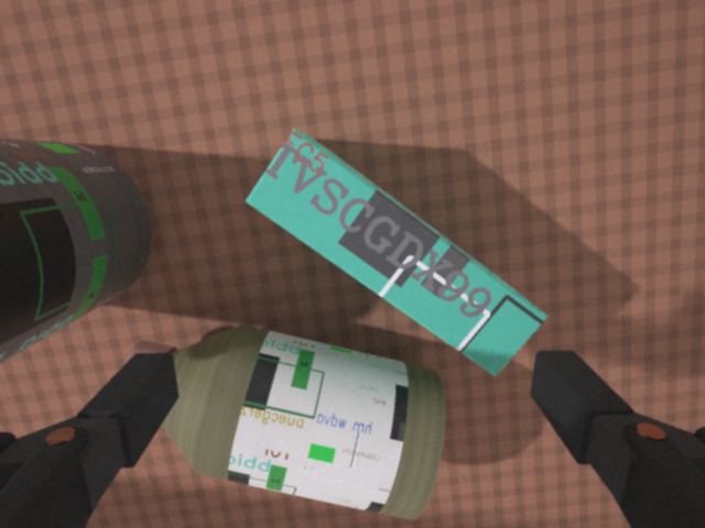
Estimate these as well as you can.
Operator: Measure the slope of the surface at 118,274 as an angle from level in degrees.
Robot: About 90°.
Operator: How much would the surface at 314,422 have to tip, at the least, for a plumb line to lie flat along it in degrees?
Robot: About 62°.
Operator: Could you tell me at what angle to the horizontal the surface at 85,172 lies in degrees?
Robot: About 90°.
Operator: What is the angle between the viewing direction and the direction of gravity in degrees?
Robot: About 13°.
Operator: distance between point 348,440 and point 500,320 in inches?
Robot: About 2.7 in.
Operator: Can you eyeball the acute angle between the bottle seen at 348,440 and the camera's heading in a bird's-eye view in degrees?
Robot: About 77°.
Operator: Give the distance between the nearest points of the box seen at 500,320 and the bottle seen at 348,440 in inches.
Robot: About 0.8 in.
